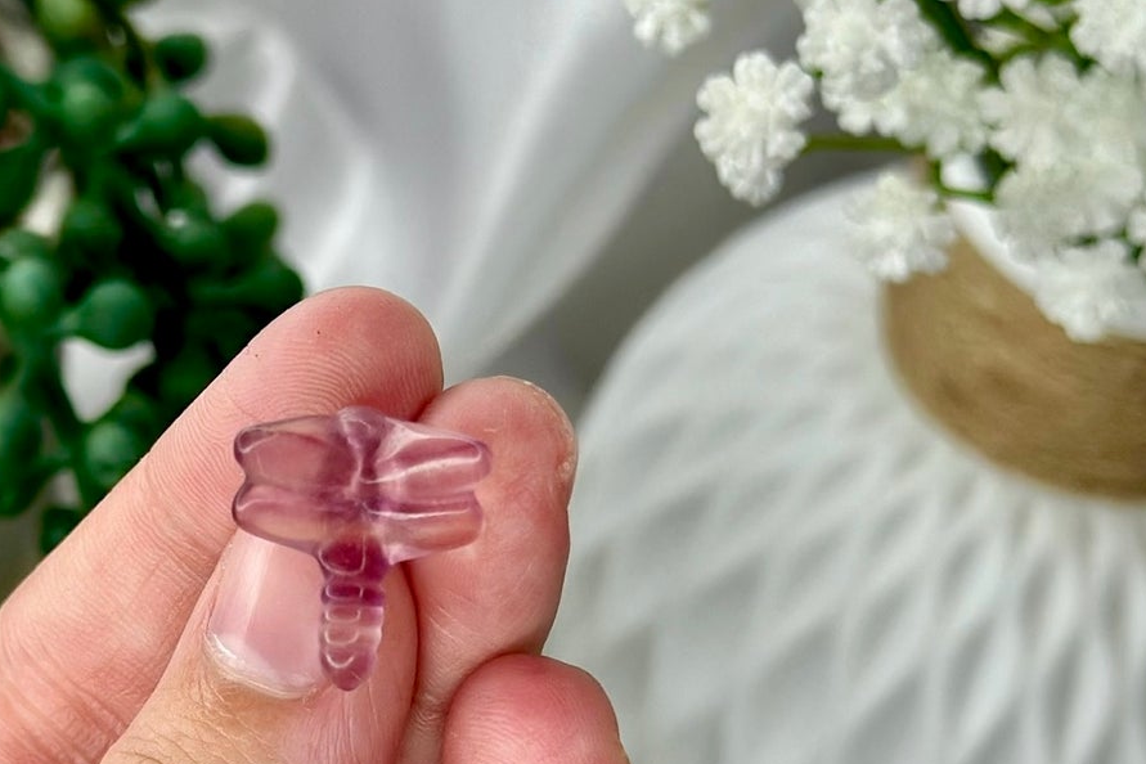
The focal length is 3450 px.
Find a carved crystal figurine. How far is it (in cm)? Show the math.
Pixel: (358, 512)
Endpoints: (336, 683), (371, 410)
Size in the image = sqrt((371 - 336)^2 + (683 - 410)^2) = 275 px
Physical size ≈ 1.9 cm
Depth = focal length * physical size / size in the image = 3450 * 1.9 / 275 = 23.8 cm
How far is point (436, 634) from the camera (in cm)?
25.9
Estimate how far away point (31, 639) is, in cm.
27.8
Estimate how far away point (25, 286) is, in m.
0.28
